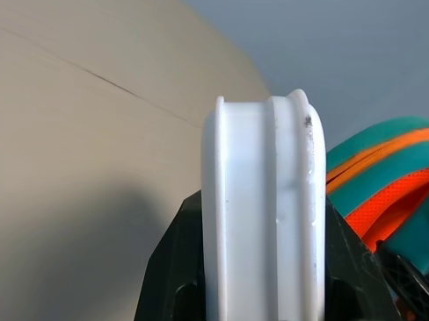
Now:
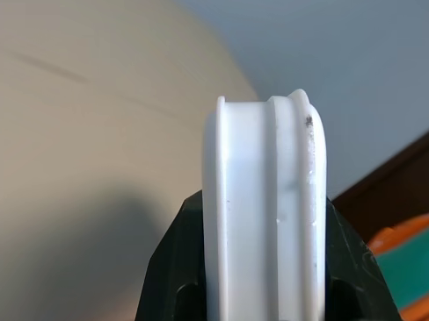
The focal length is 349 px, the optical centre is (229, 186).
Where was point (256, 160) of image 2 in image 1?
moved
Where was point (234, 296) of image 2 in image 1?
moved
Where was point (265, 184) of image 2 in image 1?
moved
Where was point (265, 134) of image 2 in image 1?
moved
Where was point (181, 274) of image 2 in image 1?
on the gripper
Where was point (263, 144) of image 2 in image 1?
moved
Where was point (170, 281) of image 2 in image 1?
on the gripper
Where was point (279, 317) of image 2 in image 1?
on the gripper
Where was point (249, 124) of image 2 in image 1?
moved
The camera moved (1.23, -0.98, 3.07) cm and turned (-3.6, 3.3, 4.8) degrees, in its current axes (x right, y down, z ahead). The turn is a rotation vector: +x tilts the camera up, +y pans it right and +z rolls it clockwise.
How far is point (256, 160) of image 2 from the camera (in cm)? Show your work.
In image 1: it moved, so can't triangulate
Depth ≈ 8.3 cm
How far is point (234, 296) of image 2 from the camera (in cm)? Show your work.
In image 1: it moved, so can't triangulate
Depth ≈ 8.1 cm
